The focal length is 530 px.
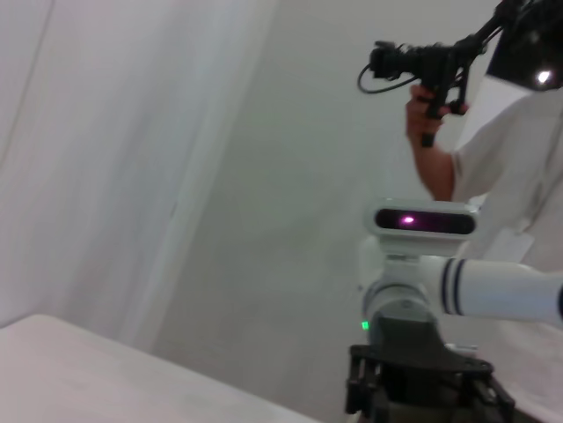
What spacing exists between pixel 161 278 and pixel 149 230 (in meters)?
0.310

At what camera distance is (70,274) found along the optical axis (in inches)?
34.12

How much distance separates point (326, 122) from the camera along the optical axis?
1.685 m

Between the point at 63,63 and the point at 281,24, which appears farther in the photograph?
the point at 281,24

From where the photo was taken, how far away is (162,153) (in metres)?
1.086

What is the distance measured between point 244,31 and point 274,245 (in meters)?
0.658

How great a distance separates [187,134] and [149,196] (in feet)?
0.612

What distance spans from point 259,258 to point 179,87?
786 mm

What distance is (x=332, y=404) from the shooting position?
1705 millimetres

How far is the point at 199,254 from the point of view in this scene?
1.712 m

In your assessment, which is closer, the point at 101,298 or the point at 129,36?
the point at 129,36

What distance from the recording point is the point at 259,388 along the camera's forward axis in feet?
5.629

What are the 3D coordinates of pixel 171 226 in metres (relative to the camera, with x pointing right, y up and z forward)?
(-0.267, -0.031, 1.379)

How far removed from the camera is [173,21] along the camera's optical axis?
891 millimetres

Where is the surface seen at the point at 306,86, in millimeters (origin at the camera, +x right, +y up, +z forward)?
(97, 399, 1686)

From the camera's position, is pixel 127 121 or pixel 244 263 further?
pixel 244 263

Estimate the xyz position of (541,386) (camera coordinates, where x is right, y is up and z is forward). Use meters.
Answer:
(0.432, -0.280, 0.880)

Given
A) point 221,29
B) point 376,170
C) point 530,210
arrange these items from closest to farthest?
point 530,210
point 221,29
point 376,170

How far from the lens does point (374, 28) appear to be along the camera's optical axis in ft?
5.494

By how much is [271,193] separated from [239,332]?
45.6 cm

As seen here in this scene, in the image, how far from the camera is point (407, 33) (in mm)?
1672

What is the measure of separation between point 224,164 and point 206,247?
0.271 meters

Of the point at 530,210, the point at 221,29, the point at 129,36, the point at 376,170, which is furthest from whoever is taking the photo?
the point at 376,170
